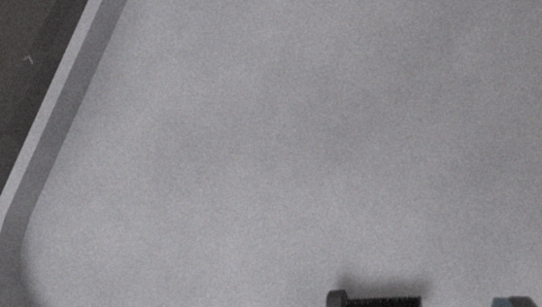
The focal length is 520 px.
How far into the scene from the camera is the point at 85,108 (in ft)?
0.696

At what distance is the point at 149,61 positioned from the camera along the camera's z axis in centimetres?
20.6

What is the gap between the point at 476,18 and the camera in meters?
0.165

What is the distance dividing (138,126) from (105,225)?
3.9cm

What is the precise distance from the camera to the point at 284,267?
171 millimetres

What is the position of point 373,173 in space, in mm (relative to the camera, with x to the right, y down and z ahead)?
(34, 7, 167)

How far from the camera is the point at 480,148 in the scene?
0.157 meters

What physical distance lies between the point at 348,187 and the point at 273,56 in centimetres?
5.5

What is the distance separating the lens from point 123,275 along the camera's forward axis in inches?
7.56

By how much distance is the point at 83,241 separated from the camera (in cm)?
20.1

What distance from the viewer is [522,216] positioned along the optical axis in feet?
0.489

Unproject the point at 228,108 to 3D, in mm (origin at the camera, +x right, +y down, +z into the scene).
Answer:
(-15, -16, 190)
